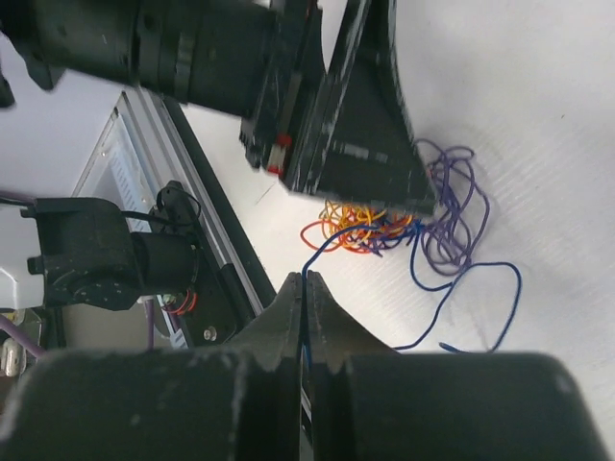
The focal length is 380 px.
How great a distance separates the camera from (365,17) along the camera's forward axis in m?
0.140

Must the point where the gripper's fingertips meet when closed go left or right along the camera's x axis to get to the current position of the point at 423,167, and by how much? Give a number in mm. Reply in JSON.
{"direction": "right", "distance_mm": 59}

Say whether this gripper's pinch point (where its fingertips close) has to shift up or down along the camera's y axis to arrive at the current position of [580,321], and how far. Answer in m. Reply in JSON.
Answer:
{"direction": "down", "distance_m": 0.027}

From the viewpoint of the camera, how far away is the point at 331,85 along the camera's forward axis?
5.76 inches

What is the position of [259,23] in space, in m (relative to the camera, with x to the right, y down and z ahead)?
(-0.021, -0.093, 0.163)

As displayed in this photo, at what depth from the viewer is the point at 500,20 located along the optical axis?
0.228m

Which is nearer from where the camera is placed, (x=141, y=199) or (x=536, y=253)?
(x=536, y=253)

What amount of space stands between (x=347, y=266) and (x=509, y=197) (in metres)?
0.120

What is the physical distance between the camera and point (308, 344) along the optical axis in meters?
0.081

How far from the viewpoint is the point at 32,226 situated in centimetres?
27.8

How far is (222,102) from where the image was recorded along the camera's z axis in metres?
0.172

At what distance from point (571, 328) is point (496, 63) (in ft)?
0.525

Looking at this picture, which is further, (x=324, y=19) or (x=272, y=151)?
(x=324, y=19)

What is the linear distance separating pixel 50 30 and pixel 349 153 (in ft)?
0.430

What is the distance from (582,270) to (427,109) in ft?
0.444

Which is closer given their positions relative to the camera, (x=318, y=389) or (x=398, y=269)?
(x=318, y=389)

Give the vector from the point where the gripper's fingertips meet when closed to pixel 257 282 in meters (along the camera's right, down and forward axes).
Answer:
(-0.047, 0.026, 0.199)

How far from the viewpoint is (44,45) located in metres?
0.152

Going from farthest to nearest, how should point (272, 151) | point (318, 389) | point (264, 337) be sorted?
point (272, 151) > point (264, 337) > point (318, 389)

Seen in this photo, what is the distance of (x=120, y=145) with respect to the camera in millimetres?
538

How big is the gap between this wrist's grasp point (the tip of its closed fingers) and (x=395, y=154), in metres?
0.076

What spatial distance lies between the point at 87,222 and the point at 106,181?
300 mm

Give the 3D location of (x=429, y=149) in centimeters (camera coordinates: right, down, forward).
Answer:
(8.1, -5.8, 25.2)

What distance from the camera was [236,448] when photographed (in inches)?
1.24

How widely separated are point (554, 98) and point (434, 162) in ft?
0.241

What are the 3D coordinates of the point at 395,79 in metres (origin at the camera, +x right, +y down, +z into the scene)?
(0.037, -0.067, 0.160)

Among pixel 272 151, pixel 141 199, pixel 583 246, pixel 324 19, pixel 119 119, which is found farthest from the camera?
pixel 119 119
